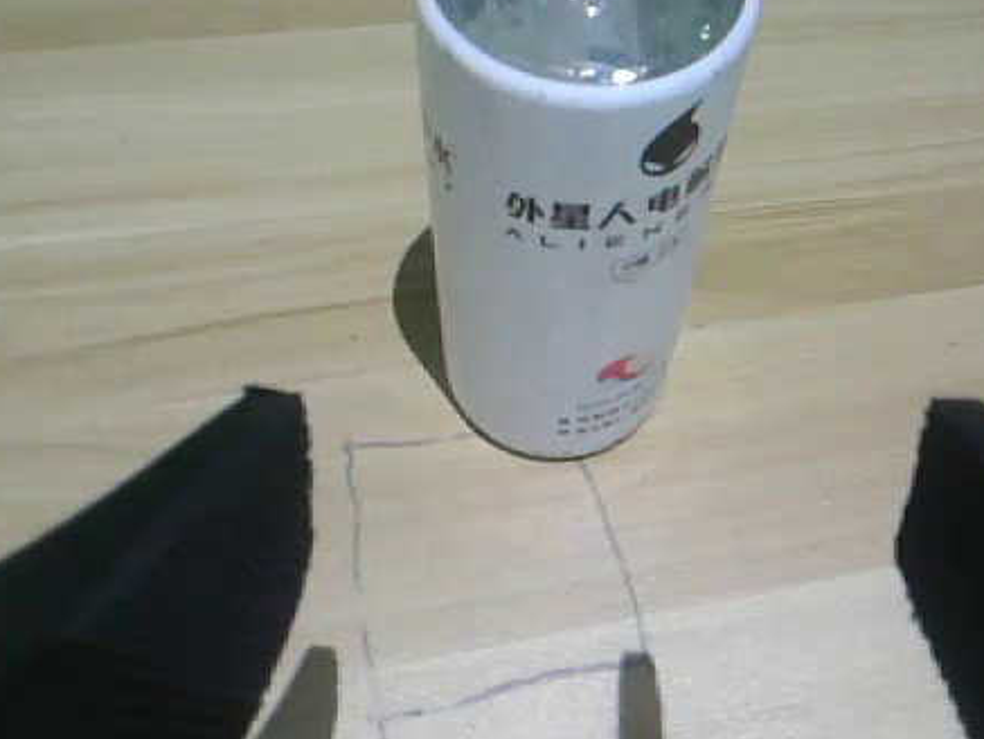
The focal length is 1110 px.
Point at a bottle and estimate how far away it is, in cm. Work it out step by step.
Position in the image: (586, 181)
Edges: (422, 104), (737, 89)
Span in pixels = sqrt((737 - 422)**2 + (104 - 89)**2) = 315 px
Physical span ~ 6.0 cm
Distance = focal length * physical span / span in pixels = 1110 * 6.0 / 315 = 21.1 cm
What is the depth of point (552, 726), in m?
0.271
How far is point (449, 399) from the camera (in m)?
0.320
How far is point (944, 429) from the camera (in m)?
0.112
